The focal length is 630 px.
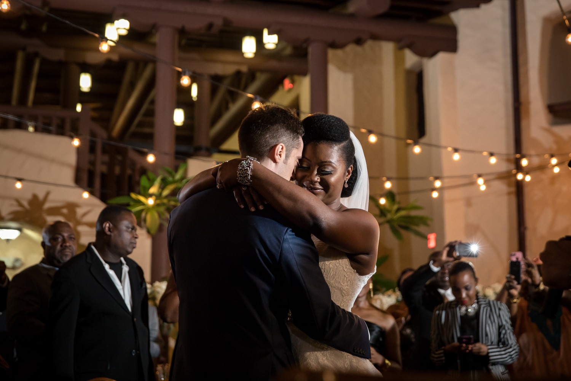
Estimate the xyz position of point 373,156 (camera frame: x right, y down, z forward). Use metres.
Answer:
(1.60, -0.61, 11.49)

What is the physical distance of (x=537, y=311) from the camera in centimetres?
538

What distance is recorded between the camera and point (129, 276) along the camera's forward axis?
4.17 m

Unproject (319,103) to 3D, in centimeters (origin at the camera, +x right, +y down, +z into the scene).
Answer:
(52, -134, 971)

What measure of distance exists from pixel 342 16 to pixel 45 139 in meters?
4.86

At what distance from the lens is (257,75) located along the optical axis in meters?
13.9

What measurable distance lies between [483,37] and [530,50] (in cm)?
78

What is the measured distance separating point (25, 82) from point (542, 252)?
12.8m

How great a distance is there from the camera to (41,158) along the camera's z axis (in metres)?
9.21

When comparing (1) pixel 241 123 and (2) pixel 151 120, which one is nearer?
(1) pixel 241 123

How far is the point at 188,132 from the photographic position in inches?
723

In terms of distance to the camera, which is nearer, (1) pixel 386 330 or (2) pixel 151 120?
(1) pixel 386 330

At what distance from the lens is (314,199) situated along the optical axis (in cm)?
195

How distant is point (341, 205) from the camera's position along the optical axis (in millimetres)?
2336

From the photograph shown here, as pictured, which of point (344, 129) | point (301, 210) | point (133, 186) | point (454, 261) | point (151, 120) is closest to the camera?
point (301, 210)

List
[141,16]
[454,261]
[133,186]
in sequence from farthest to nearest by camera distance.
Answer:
[133,186] → [141,16] → [454,261]

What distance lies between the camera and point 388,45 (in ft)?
39.5

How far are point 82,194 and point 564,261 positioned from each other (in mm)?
7543

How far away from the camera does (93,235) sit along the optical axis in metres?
9.05

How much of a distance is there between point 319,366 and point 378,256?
8.64 m

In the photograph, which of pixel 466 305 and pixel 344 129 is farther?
pixel 466 305

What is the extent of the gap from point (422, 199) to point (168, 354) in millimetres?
5967

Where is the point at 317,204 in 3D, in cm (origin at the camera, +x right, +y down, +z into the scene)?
(10, 4, 194)
